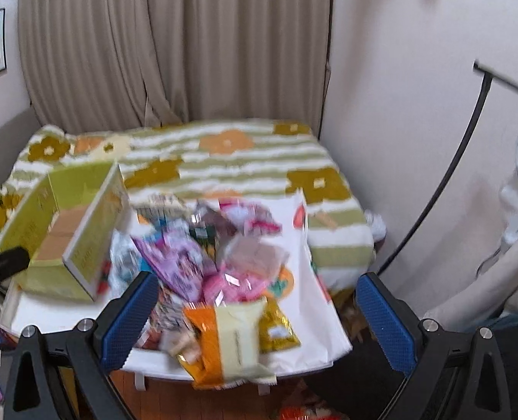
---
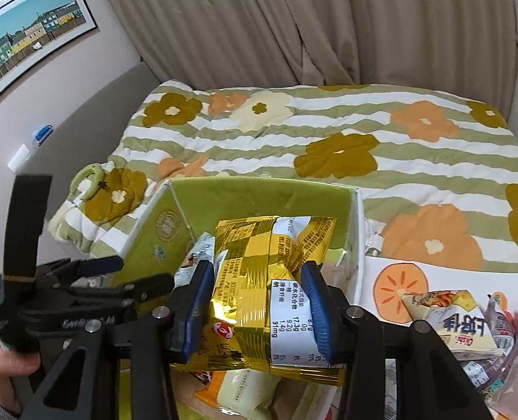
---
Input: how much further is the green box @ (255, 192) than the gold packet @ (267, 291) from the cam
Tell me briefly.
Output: The gap is 7.6 inches.
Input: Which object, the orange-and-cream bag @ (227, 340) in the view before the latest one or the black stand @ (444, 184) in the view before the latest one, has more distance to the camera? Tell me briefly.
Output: I think the black stand.
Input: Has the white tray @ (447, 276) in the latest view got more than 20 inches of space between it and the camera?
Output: No.
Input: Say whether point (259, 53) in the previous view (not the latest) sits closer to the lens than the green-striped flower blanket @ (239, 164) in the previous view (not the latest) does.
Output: No.
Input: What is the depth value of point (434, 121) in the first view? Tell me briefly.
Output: 24.4 inches from the camera.
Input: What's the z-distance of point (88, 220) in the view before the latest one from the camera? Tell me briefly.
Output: I'd say 14.0 inches.
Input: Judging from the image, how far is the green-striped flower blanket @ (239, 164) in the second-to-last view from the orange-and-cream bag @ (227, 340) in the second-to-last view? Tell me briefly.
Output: roughly 36.2 inches
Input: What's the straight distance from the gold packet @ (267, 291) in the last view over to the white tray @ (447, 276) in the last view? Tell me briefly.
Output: Estimated: 12.4 inches.
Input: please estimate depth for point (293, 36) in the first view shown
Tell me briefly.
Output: It's 49.5 inches away.
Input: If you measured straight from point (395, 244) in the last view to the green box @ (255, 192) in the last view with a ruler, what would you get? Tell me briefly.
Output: That's roughly 16.4 inches.
